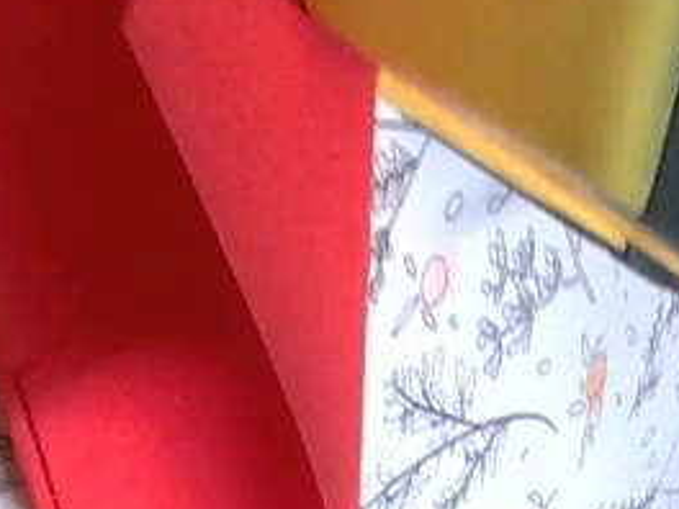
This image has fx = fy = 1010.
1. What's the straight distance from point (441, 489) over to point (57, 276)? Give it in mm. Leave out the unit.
109
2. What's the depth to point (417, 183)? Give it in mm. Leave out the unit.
167
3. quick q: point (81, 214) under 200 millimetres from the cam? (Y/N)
Y
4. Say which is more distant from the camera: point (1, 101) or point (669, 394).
point (669, 394)
